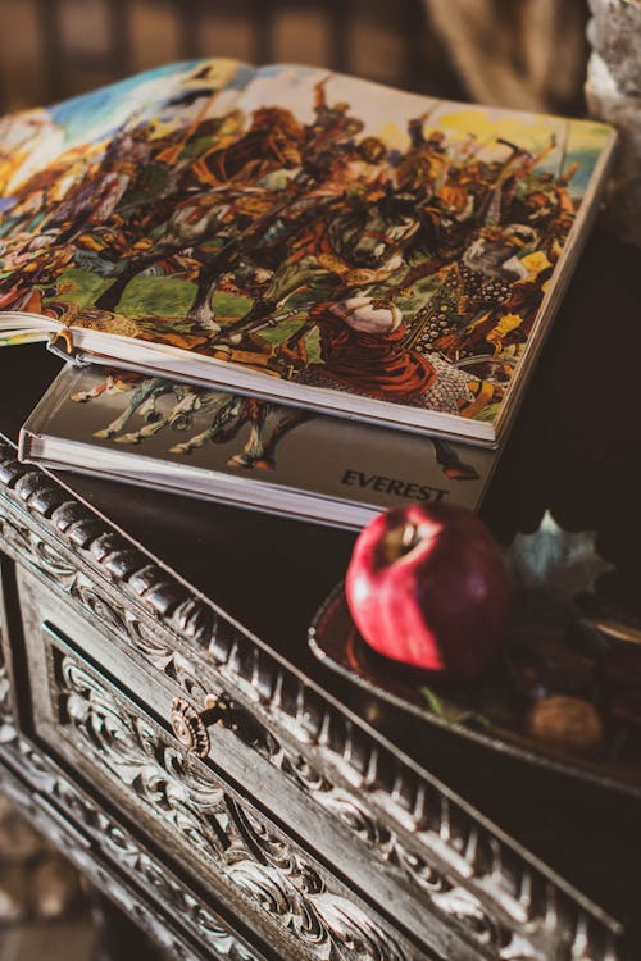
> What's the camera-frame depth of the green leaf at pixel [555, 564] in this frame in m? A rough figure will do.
0.76 metres.
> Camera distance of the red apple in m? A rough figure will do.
0.71 metres.
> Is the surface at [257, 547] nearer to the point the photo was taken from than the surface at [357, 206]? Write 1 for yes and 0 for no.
1
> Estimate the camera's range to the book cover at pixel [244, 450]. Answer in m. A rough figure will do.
0.84 metres.
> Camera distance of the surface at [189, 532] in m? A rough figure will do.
0.83 metres.
